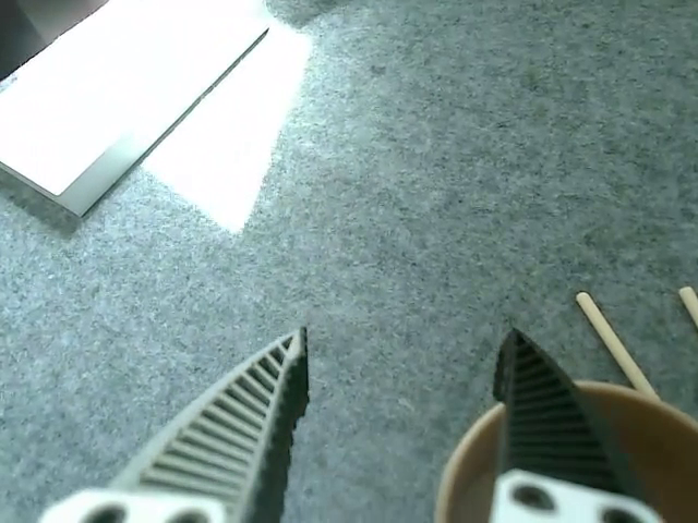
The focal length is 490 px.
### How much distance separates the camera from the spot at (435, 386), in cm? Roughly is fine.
22 centimetres, roughly.

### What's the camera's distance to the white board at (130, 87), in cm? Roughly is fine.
Looks like 30 centimetres.

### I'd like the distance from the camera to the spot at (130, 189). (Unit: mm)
Roughly 291 millimetres.

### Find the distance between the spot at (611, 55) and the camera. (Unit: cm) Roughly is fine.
Looks like 30 centimetres.

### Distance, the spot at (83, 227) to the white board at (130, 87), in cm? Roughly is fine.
Roughly 9 centimetres.

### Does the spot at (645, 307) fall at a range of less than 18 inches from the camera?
yes

